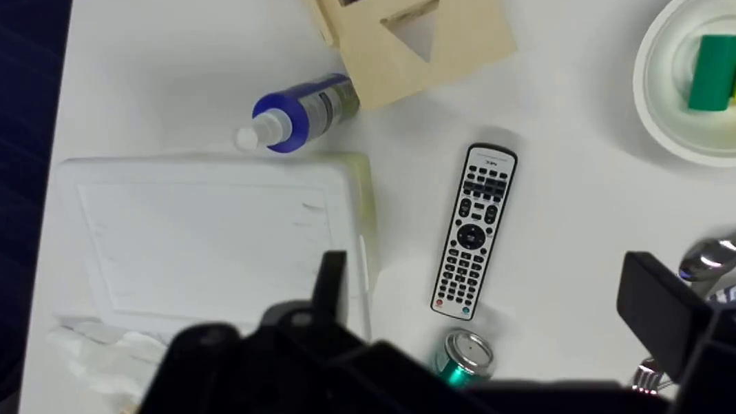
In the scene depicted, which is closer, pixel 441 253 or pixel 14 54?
pixel 441 253

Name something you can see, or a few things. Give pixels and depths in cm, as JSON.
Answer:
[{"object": "remote", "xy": [474, 231], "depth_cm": 53.2}, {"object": "spoon", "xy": [711, 260], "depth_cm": 48.5}]

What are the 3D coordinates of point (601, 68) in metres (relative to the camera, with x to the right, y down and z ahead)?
(0.216, -0.128, 0.462)

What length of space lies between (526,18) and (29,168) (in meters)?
1.887

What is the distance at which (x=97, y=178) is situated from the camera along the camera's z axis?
51.8 centimetres

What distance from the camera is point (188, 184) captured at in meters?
0.486

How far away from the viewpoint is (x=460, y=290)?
0.558 meters

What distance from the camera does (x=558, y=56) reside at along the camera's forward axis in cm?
47.0

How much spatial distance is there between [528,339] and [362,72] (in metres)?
0.370

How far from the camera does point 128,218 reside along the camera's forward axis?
1.730 feet

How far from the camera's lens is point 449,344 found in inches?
23.28

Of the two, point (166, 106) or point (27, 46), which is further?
point (27, 46)

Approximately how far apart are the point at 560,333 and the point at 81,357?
2.254ft

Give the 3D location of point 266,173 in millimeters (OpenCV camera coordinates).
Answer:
(-90, -29, 454)

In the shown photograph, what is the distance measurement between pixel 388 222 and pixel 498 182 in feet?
0.457

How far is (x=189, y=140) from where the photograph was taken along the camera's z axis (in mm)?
624

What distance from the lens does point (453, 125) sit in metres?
0.522

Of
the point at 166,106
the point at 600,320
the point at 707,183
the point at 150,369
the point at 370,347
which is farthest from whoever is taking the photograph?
the point at 150,369
